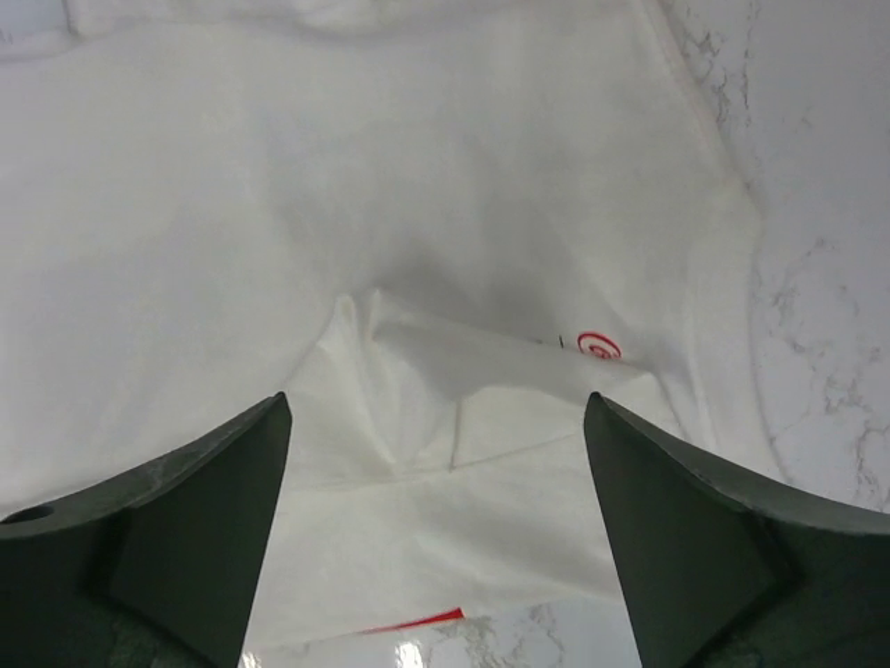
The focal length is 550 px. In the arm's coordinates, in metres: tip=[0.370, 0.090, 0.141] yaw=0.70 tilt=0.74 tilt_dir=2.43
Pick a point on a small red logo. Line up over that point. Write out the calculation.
Small red logo: pixel (600, 345)
Where the gripper would land: (475, 340)
Error right in the image ≈ 0.061 m
Error up in the image ≈ -0.002 m
Image right, in the arm's axes = (cos(yaw), sin(yaw)) = (cos(0.70), sin(0.70)) = (0.765, 0.644)
Image up, in the arm's axes = (-sin(yaw), cos(yaw)) = (-0.644, 0.765)
Move = error right × image right + error up × image up = 0.061 × (0.765, 0.644) + (-0.002) × (-0.644, 0.765) = (0.048, 0.038) m
New position = tip + move = (0.370, 0.090) + (0.048, 0.038) = (0.418, 0.128) m
Distance to move = √(0.048² + 0.038²) = 0.061 m
Lined up to begin with (within 0.02 m)? 0.061 ≥ 0.02, so no
